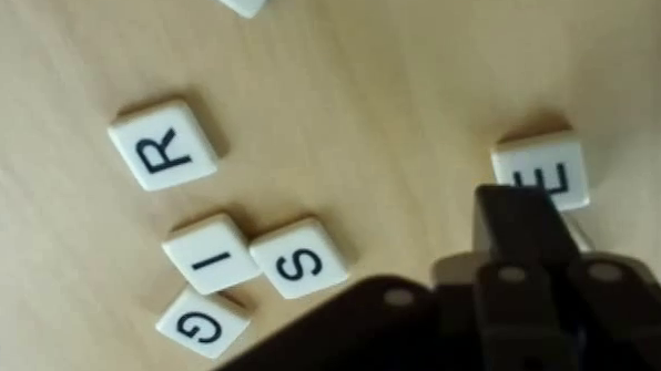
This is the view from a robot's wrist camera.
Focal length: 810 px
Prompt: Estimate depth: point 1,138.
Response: 19.0 centimetres

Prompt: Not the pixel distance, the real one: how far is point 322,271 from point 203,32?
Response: 6.5 centimetres

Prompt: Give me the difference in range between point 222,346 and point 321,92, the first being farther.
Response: 4.4 centimetres

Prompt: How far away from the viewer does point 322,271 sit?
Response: 19.8 centimetres

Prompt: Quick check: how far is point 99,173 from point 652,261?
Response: 13.3 centimetres

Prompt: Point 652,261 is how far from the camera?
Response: 19.2 centimetres

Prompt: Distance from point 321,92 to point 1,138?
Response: 7.6 centimetres

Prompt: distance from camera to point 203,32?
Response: 16.9 centimetres

